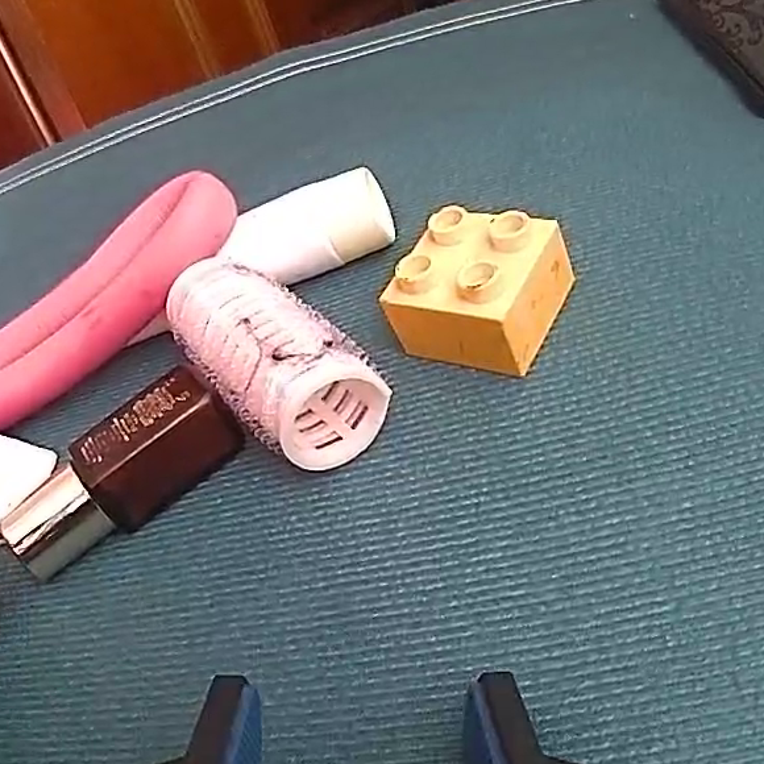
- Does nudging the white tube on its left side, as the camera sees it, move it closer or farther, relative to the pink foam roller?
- farther
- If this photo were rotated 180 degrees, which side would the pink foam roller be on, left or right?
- right
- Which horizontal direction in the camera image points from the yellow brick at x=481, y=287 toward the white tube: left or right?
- left
